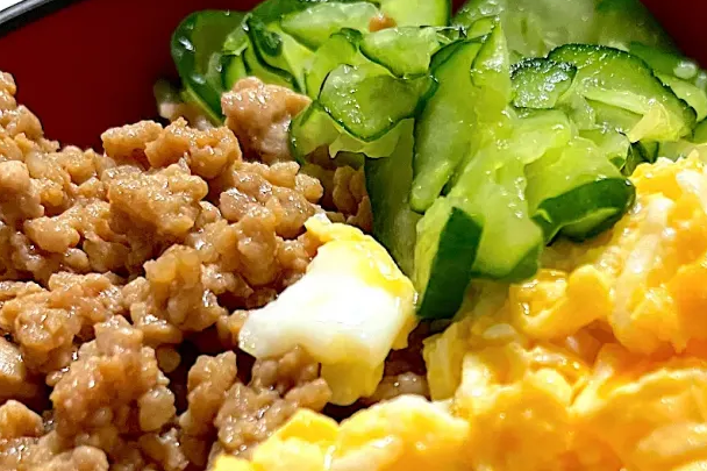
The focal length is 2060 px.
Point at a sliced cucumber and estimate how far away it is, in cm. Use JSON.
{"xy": [559, 13], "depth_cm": 33.0}
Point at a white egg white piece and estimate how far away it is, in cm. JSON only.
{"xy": [337, 312], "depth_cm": 26.2}
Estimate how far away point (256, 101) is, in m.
0.291
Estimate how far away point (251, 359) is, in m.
0.270
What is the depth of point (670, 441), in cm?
25.1
